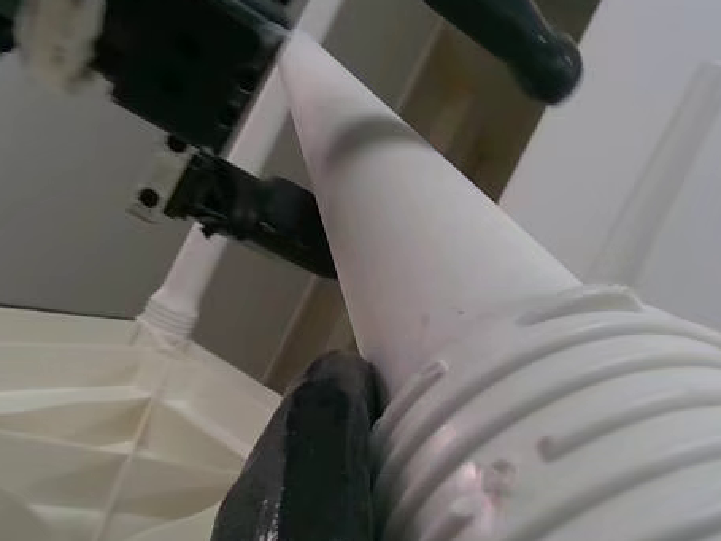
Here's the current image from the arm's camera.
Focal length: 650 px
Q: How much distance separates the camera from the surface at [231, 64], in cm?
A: 13.0 centimetres
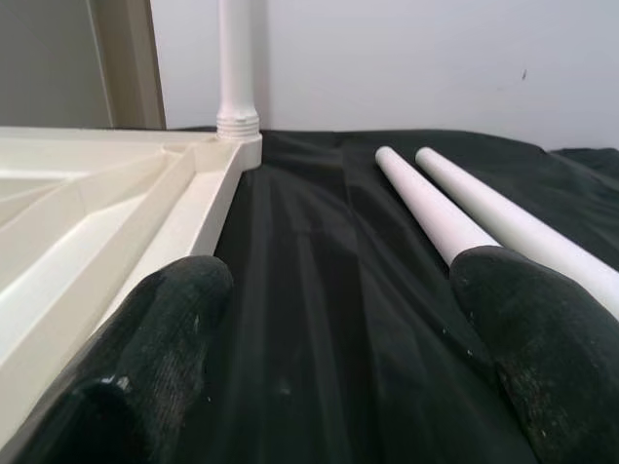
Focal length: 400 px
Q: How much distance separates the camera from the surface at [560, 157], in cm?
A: 56.4 centimetres
